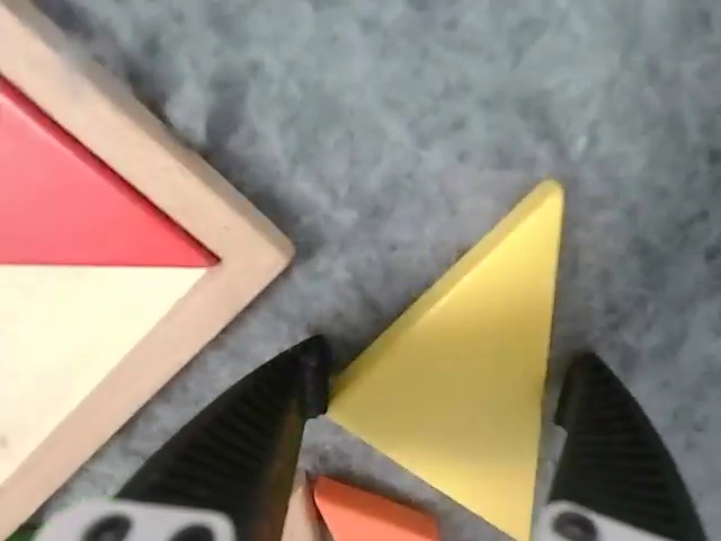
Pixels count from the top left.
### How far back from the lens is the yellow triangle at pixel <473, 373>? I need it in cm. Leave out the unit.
10.8

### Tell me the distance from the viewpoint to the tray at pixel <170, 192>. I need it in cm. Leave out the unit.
9.1

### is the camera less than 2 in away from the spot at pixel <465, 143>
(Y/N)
N

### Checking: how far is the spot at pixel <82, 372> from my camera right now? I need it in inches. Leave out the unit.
4.6

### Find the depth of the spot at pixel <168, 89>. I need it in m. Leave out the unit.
0.093

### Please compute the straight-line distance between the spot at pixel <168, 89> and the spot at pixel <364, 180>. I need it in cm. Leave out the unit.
3.9

